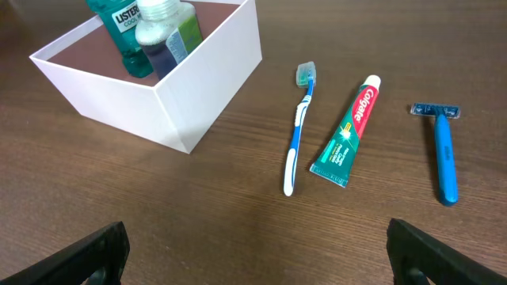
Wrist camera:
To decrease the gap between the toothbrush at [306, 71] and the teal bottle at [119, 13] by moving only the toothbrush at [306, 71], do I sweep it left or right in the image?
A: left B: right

A

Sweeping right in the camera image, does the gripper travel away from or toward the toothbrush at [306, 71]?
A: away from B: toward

B

